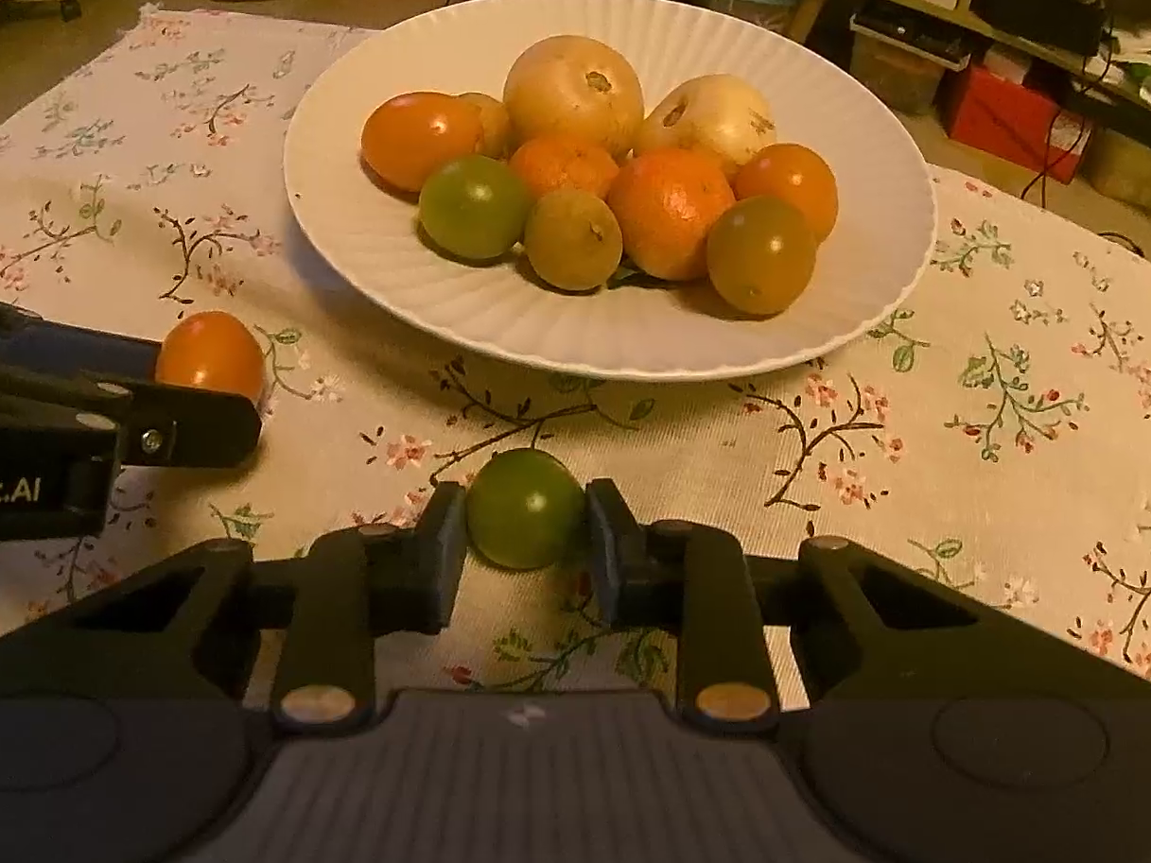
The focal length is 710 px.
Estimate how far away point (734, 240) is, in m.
0.169
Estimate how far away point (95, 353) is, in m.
0.155
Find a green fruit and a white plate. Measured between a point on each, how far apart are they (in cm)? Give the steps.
Green fruit: pixel (524, 506), depth ~ 15.1 cm
White plate: pixel (378, 252), depth ~ 18.3 cm
Gap in the image plane ~ 7.1 cm
Depth gap = 18.3 - 15.1 = 3.2 cm
Distance = sqrt(gap in the image plane**2 + depth gap**2) = sqrt(7.1**2 + 3.2**2) = 7.8 cm
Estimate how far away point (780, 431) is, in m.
0.173
